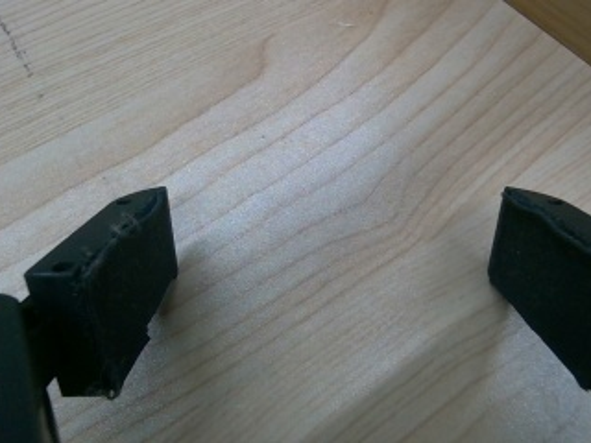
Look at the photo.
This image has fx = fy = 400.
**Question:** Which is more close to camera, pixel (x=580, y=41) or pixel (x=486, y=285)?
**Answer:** pixel (x=486, y=285)

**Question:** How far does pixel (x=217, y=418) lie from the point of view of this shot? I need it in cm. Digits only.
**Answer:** 8.8

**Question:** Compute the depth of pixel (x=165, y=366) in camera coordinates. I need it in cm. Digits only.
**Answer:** 9.2

